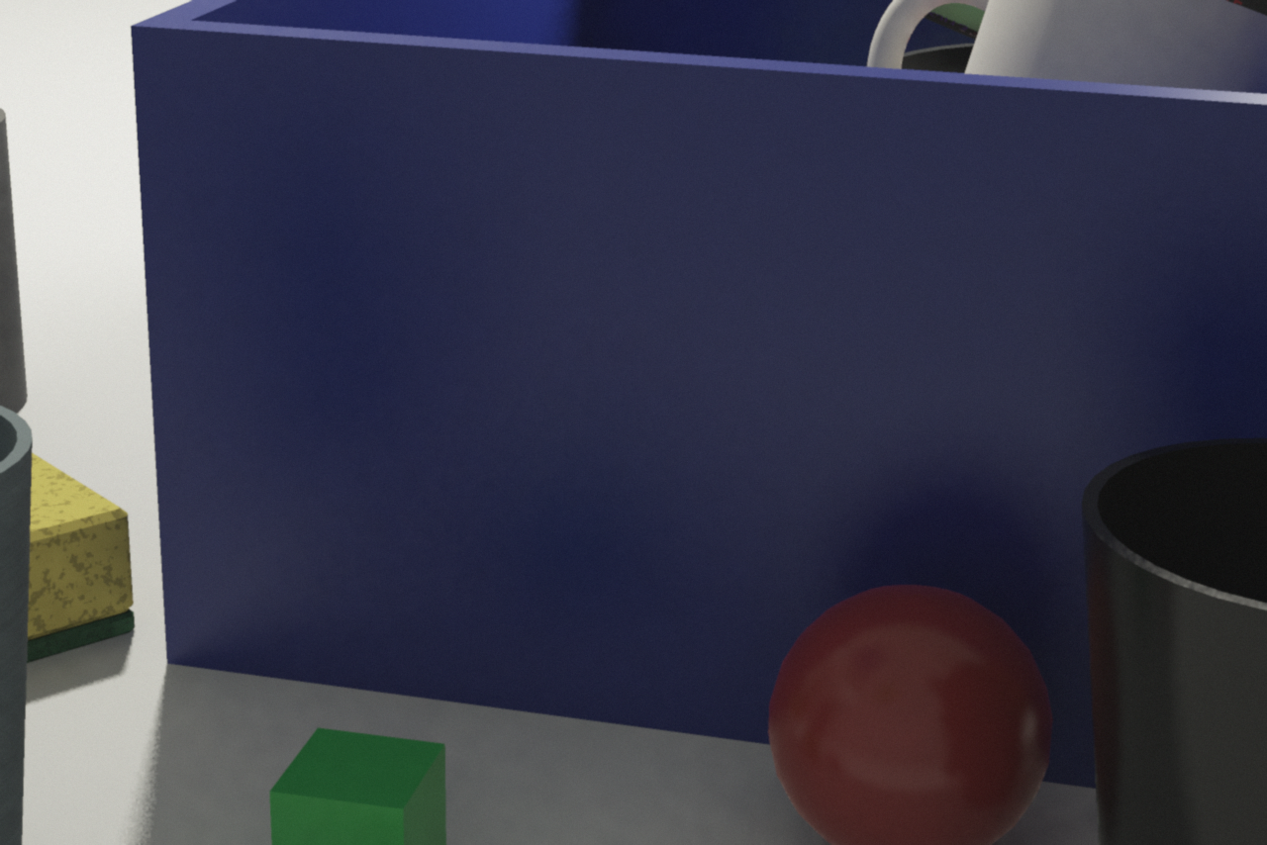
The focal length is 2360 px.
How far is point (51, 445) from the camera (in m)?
0.773
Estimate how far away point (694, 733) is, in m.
0.593
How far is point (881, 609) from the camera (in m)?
0.518
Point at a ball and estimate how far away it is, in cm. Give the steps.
Location: (910, 721)
Endpoints: (769, 714), (1051, 714)
Size in pixels = 1051 - 769 = 282 px
Physical size ~ 6.2 cm
Distance = focal length * physical size / size in pixels = 2360 * 6.2 / 282 = 51.9 cm
